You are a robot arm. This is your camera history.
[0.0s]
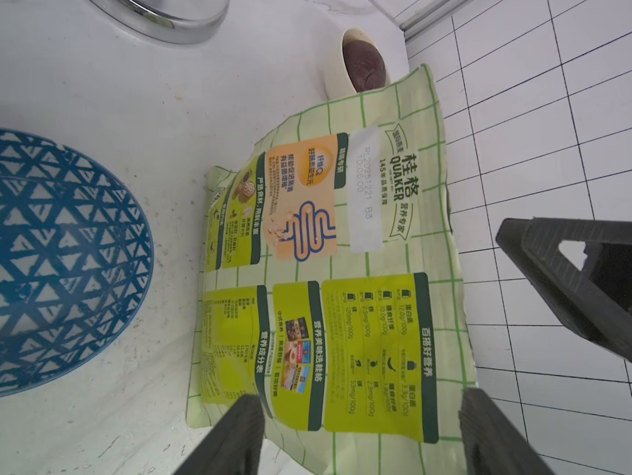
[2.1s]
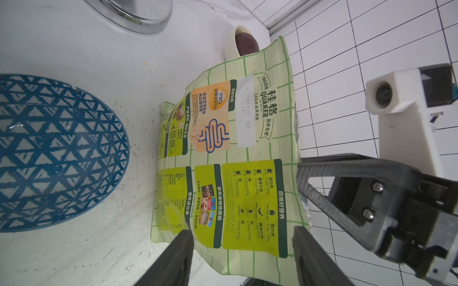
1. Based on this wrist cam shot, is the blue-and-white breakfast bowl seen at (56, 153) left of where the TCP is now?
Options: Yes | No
Yes
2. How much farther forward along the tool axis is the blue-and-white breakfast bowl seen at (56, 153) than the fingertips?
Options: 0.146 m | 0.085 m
0.085 m
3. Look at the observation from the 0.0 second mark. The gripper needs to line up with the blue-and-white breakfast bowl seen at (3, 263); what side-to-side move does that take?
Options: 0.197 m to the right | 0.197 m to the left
0.197 m to the left
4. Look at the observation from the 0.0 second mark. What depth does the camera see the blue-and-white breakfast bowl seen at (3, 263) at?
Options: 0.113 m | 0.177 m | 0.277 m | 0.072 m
0.177 m
